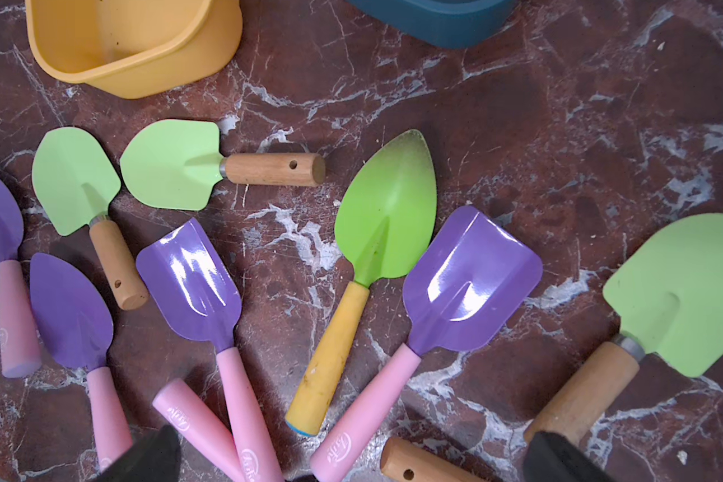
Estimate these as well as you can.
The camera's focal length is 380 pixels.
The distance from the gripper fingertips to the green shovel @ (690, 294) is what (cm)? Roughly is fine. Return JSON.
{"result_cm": 26}
